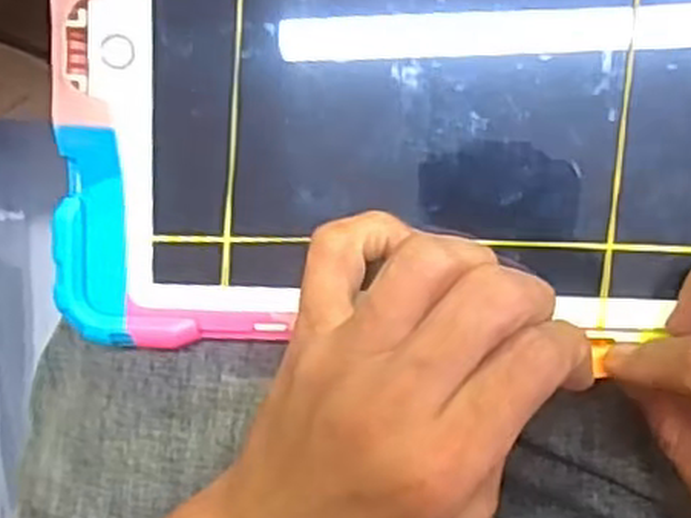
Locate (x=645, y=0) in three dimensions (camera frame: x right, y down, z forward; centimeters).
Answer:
(9.6, -8.2, 28.1)

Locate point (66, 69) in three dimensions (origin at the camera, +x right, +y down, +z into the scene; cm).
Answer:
(-8.8, -6.0, 30.6)

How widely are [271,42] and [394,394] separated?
12.3 cm

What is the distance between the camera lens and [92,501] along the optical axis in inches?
13.14

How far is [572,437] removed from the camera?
32.7 centimetres

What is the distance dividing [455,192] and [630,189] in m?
0.057

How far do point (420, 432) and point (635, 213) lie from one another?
10.7 cm

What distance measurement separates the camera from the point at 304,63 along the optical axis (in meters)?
0.295

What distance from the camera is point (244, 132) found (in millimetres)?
299

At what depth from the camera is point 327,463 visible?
0.252 meters

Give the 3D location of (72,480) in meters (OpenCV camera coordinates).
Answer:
(-0.097, 0.080, 0.336)

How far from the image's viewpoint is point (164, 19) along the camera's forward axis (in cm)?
30.0

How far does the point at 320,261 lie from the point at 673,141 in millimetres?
120

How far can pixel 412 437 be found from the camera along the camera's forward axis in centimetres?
24.0

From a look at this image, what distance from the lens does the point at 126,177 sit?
0.999ft

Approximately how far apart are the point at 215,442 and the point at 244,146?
104 mm

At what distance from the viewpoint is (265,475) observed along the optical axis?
0.905 ft
